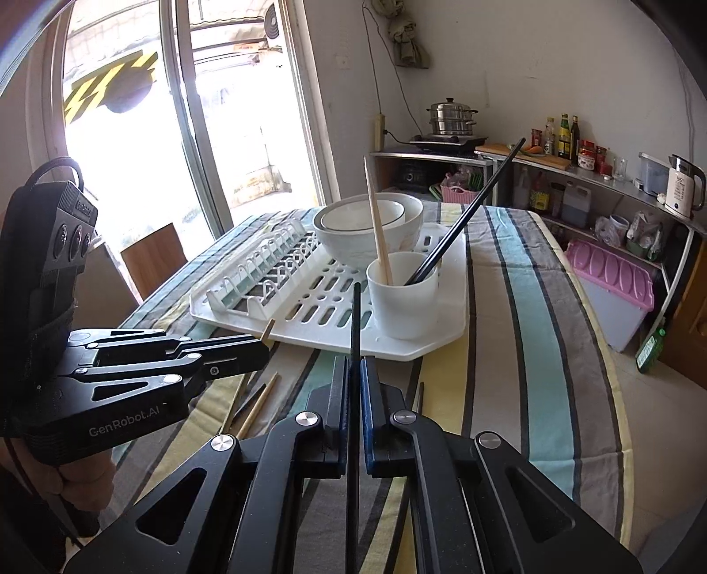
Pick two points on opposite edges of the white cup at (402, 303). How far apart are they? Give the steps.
Actual size ≈ 9.1 cm
Edge pixels: (402, 251), (402, 339)
Size in pixels = 339 - 251 = 88 px
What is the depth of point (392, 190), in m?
1.62
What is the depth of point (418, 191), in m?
1.50
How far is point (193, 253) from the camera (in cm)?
119.6
